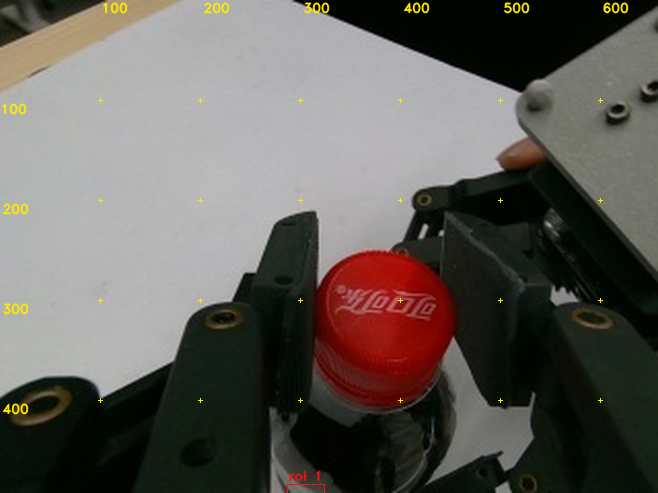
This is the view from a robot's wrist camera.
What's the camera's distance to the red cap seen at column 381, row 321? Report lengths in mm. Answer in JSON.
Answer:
{"value_mm": 91}
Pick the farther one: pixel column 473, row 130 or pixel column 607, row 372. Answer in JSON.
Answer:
{"value": "pixel column 473, row 130"}
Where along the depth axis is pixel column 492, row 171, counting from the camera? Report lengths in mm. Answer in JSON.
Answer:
{"value_mm": 377}
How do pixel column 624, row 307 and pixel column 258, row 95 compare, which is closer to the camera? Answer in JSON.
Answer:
{"value": "pixel column 624, row 307"}
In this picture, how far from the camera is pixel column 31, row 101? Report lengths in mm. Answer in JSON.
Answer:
{"value_mm": 379}
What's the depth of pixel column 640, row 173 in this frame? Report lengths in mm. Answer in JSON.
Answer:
{"value_mm": 80}
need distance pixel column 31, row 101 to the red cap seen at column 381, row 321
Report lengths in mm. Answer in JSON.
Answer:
{"value_mm": 410}
